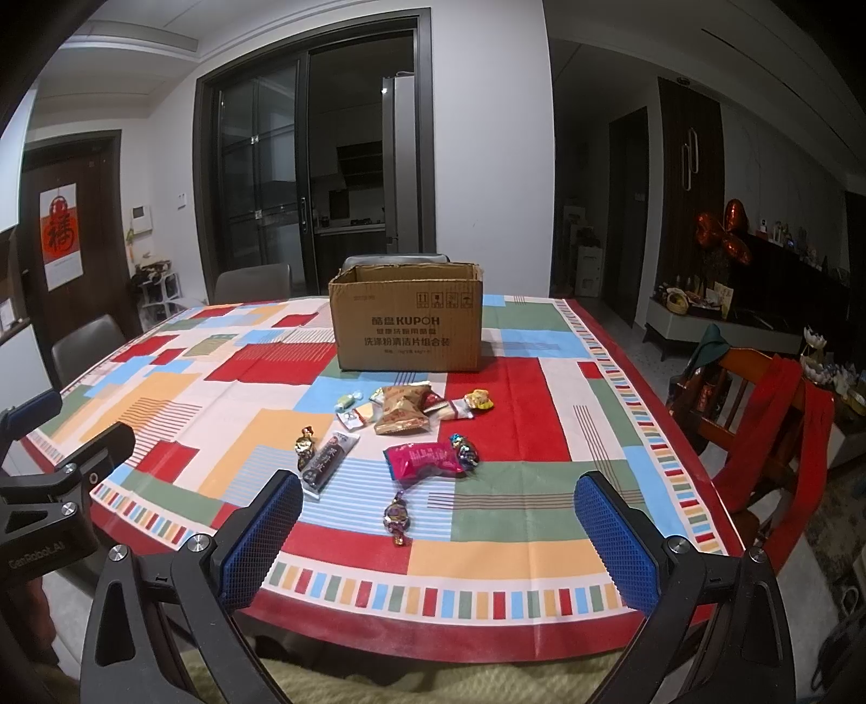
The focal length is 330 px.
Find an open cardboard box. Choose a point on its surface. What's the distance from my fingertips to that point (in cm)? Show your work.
Where the fingertips would meet: at (440, 465), depth ~ 12.9 cm
Open cardboard box: at (406, 330), depth ~ 50.5 cm
Ahead = object depth - fingertip depth = 50.5 - 12.9 = 37.6 cm
Right of the fingertips ~ -4.9 cm
Down from the fingertips ~ -10.2 cm
Distance = sqrt(ahead**2 + right**2 + down**2) = sqrt(37.6**2 + (-4.9)**2 + (-10.2)**2) = 39.3 cm
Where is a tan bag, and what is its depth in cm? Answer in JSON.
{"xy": [403, 414], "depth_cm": 39.9}
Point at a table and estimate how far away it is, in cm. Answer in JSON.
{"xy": [163, 411], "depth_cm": 44.0}
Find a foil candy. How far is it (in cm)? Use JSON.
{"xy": [397, 516], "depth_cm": 27.9}
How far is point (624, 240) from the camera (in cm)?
281.1
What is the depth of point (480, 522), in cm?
28.8
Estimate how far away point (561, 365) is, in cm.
55.6
